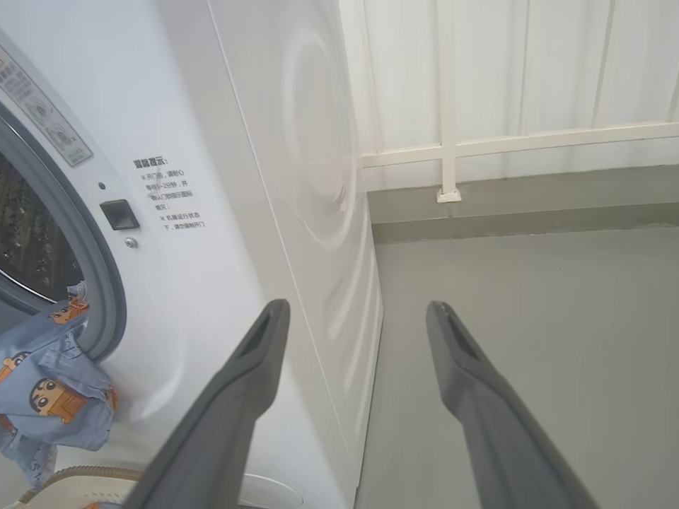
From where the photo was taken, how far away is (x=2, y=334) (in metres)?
0.386

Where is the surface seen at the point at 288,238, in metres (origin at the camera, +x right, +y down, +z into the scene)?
(-0.040, -0.012, 0.287)

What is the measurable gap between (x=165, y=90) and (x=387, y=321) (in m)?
0.653

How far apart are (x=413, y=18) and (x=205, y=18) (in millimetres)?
872

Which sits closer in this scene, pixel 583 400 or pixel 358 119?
pixel 583 400

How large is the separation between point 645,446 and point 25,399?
743 millimetres

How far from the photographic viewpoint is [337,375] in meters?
0.397

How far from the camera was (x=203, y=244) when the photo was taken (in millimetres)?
225

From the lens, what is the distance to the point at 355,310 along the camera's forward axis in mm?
507

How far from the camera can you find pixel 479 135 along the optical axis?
1.015m

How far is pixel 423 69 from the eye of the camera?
3.116ft

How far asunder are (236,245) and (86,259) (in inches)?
5.92

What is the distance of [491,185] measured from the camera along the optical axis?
108.7 centimetres

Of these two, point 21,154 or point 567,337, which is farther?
point 567,337

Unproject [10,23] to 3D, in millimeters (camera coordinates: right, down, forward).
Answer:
(-164, -116, 180)

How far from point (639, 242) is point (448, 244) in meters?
0.435

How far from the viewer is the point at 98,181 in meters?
0.244

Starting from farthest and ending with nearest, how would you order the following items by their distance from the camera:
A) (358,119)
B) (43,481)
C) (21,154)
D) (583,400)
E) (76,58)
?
(358,119) > (583,400) > (43,481) > (21,154) > (76,58)

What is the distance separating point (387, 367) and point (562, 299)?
15.38 inches

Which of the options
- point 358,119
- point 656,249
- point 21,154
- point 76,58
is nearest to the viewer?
point 76,58

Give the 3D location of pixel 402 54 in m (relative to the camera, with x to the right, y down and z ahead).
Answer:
(0.165, -0.517, 0.942)

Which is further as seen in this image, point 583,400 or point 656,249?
point 656,249

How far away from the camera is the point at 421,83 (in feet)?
3.182
